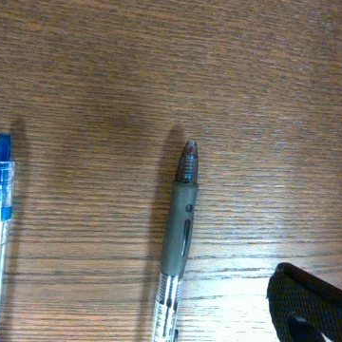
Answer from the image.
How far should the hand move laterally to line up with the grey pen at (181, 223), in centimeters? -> 2.4 cm to the right
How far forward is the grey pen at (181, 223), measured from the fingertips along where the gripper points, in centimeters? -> 3.3 cm
